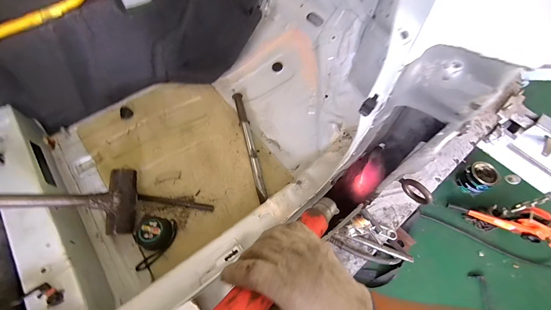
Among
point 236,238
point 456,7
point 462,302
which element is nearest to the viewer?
point 236,238

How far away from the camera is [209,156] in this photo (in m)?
0.644

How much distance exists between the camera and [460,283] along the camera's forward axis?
131.4 centimetres

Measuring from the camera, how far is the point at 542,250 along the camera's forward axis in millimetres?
1356

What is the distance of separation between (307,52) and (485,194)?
1489mm

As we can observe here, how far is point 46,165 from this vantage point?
56.0 centimetres

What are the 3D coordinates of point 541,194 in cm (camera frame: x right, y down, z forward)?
(134.9, 20.2, 128.6)

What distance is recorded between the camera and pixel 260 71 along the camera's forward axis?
0.742m

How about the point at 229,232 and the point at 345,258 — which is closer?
the point at 229,232

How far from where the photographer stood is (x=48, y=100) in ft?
2.031

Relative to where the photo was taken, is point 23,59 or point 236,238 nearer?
point 236,238

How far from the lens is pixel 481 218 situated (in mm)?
1441

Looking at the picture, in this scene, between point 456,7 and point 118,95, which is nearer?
point 118,95

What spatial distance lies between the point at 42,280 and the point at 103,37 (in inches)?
21.22

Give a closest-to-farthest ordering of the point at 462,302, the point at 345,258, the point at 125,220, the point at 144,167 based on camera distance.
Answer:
the point at 125,220 → the point at 144,167 → the point at 345,258 → the point at 462,302

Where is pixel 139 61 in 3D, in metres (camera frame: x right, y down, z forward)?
(-0.368, -0.252, 0.682)

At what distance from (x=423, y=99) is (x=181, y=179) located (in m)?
0.530

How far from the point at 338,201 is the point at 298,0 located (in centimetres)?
58.0

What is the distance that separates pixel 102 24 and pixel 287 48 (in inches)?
18.35

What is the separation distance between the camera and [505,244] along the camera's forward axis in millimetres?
1405

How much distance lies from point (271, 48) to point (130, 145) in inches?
18.59

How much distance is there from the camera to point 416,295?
129.9cm

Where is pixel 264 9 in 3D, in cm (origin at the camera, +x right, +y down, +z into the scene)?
(-3.1, -41.5, 72.2)
